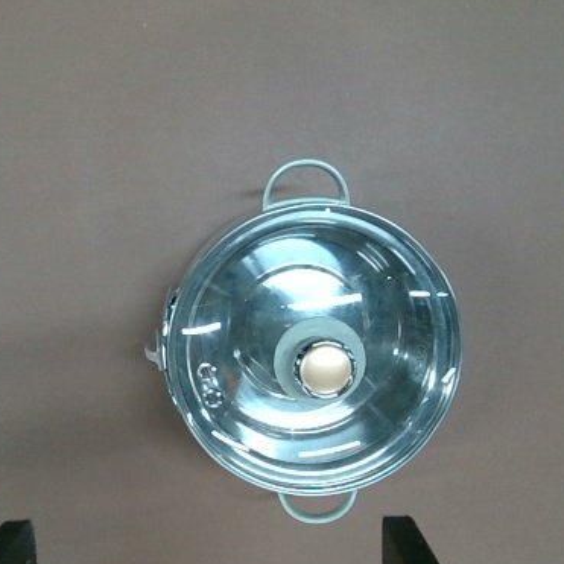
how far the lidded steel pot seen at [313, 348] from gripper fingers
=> Around 0.284 metres, I'd say.
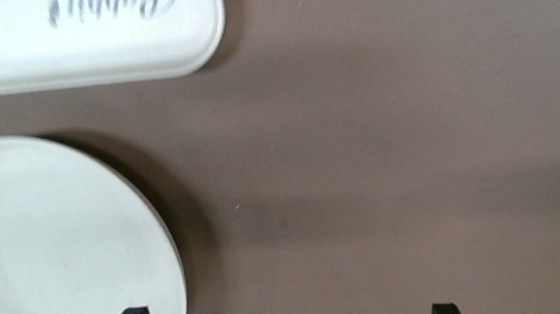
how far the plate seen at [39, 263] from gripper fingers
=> Around 0.267 metres, I'd say.
